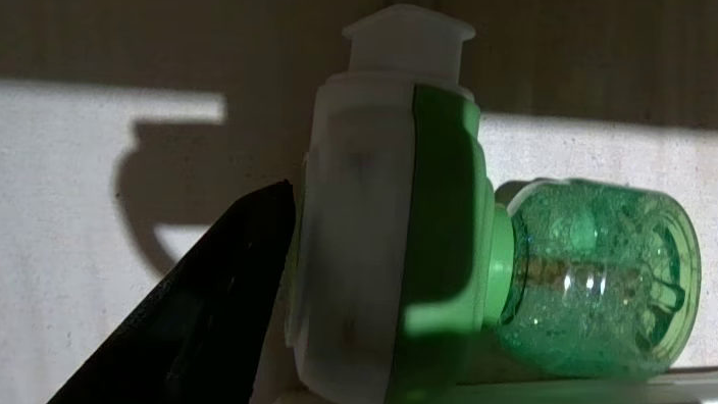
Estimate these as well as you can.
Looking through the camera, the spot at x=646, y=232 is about 5.4 inches away.
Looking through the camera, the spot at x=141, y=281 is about 6.3 inches away.
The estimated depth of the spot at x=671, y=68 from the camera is 6.8 inches.
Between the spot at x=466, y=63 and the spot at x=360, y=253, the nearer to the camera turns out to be the spot at x=360, y=253.
